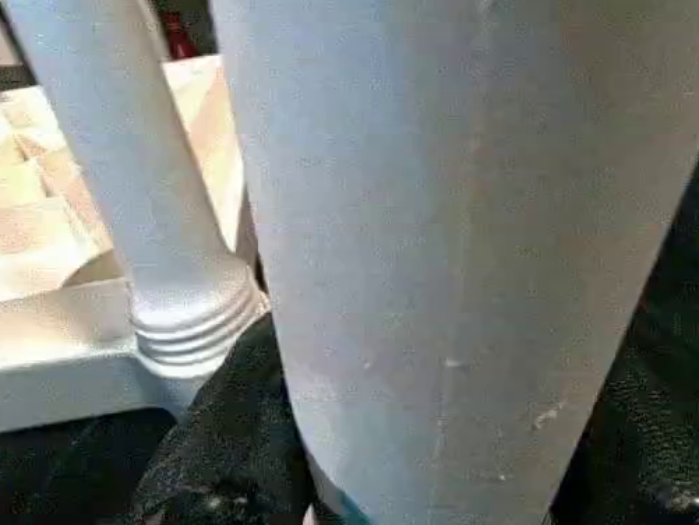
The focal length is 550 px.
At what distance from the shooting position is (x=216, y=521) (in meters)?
0.061

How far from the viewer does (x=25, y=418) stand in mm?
236

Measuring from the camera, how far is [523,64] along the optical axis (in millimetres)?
35

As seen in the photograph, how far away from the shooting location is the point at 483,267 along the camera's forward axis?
45mm

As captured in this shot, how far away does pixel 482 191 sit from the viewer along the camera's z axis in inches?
1.61

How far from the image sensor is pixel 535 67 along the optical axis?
35 millimetres

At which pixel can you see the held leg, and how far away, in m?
(493,212), 0.042 m

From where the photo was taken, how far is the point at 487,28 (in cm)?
3.4

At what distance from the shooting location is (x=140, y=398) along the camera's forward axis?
0.234 metres
